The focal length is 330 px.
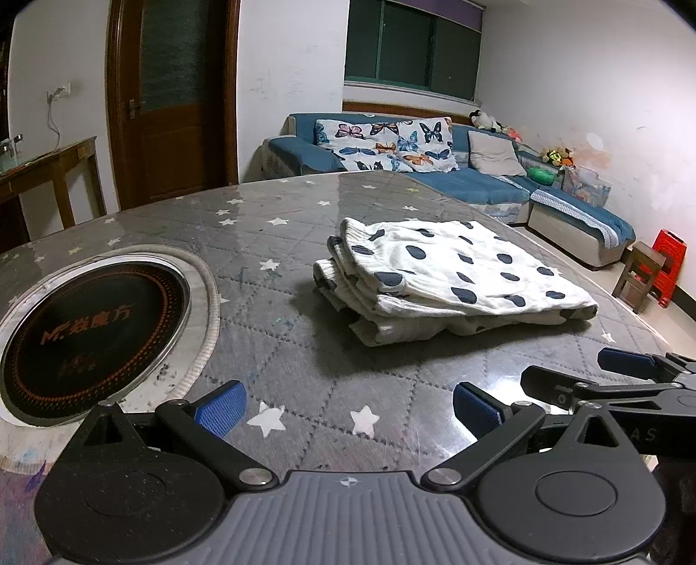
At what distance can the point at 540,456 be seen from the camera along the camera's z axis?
5.9 cm

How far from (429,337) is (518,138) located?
338.6cm

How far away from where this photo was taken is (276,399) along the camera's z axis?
0.19m

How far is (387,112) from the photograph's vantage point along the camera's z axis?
7.918 ft

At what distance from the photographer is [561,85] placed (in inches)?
80.12

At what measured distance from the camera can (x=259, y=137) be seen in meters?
1.91

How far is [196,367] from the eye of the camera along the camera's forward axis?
210 millimetres

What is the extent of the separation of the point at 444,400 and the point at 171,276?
291mm

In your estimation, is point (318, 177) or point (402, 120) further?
point (402, 120)

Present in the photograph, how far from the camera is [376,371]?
219 millimetres

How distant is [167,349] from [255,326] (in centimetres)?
7.6

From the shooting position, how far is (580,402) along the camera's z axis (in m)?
0.12

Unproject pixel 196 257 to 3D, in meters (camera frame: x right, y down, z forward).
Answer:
(-0.173, -0.053, 0.333)

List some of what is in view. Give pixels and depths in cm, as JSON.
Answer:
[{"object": "round induction hob", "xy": [94, 335], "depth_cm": 22.4}]

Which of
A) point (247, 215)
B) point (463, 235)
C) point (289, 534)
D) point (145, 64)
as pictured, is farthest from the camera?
point (145, 64)

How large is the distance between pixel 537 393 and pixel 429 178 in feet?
6.59

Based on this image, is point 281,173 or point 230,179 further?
point 230,179

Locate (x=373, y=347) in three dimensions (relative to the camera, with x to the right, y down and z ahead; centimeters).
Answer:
(1.7, 3.2, 23.8)
